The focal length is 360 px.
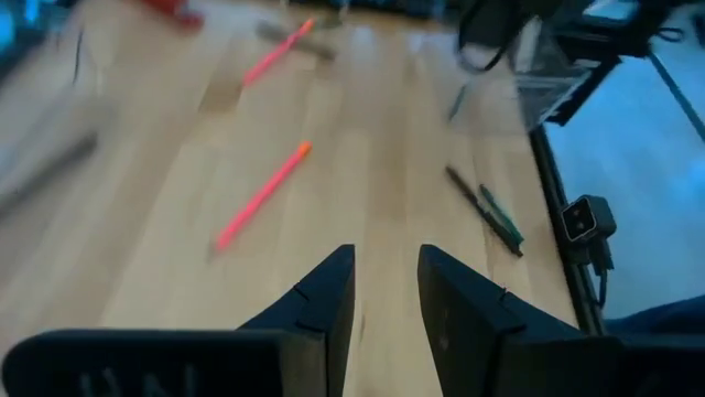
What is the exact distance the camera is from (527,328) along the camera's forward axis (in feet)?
0.191

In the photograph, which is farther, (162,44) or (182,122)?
(162,44)

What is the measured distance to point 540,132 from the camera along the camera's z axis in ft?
1.766

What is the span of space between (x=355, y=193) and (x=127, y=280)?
0.257 metres

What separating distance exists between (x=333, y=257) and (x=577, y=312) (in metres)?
0.403

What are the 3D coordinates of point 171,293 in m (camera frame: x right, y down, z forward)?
(-0.180, 0.089, 0.346)

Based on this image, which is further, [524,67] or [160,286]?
[524,67]

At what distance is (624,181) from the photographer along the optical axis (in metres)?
1.700

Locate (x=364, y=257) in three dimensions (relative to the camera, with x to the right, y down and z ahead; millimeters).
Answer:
(9, 61, 393)

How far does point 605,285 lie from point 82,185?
1.922 feet

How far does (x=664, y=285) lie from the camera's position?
1404 mm

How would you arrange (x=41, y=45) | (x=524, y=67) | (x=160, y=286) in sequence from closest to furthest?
(x=160, y=286) < (x=41, y=45) < (x=524, y=67)

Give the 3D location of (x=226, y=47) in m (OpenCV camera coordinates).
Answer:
(-0.202, -0.241, 0.555)

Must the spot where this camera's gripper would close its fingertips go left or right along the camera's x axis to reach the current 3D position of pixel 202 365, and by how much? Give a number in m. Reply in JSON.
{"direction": "left", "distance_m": 0.025}

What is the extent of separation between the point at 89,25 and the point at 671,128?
262.3 cm

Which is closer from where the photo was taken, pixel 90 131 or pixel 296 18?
pixel 90 131

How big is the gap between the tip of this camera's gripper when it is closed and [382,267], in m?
0.286

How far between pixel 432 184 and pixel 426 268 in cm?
37.6

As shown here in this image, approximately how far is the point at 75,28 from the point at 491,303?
2.324 ft

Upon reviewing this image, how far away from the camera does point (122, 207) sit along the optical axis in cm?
38.8

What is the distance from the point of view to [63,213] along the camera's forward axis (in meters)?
0.376

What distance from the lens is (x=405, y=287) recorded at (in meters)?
0.381

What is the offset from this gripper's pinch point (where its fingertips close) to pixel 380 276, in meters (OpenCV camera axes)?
(0.017, 0.061, 0.275)

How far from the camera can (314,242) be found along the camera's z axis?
1.297ft

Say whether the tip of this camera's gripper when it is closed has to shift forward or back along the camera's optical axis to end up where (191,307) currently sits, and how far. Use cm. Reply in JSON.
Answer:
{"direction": "forward", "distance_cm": 23.3}

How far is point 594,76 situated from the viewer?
724 mm

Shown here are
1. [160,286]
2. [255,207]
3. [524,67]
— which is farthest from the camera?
[524,67]
